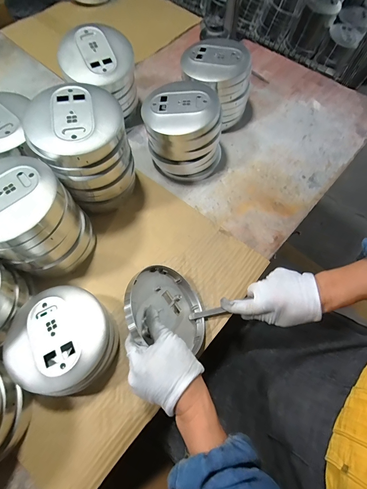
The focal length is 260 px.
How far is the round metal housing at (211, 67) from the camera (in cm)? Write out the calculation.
Opposite edges: (180, 64), (251, 64)
Actual size ≈ 13.9 cm
Size in the image = 251 − 180 = 71 px
Depth = focal length × actual size / size in the image = 260 × 13.9 / 71 = 50.9 cm
